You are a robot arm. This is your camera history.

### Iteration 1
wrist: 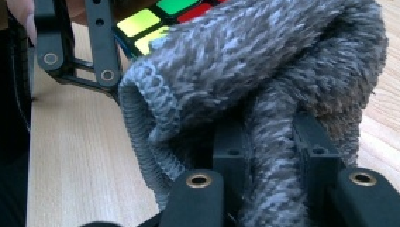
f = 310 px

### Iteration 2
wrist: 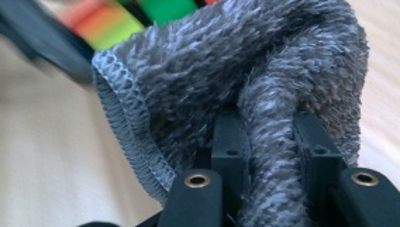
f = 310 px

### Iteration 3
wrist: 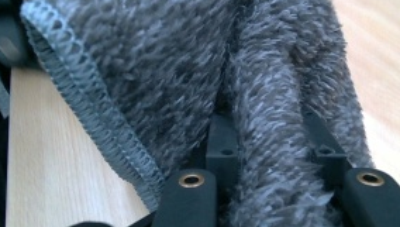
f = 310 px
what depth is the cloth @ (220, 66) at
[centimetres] 9.1 cm
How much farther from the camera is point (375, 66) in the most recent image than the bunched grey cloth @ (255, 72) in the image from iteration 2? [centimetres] 16.1 cm
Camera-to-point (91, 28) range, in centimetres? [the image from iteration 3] 7.6 cm
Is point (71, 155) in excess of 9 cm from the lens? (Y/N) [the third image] Y
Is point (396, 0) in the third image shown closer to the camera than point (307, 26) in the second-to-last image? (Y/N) N
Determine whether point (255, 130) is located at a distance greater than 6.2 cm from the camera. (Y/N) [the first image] Y
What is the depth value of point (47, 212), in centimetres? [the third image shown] 19.6 cm
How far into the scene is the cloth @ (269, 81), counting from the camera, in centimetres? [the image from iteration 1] 8.9 cm
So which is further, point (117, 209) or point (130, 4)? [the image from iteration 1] Point (117, 209)
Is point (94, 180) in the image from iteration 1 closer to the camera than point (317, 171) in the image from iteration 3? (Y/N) N
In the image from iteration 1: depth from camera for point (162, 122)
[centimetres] 8.0 cm
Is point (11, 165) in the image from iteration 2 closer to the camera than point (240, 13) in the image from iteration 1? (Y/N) N
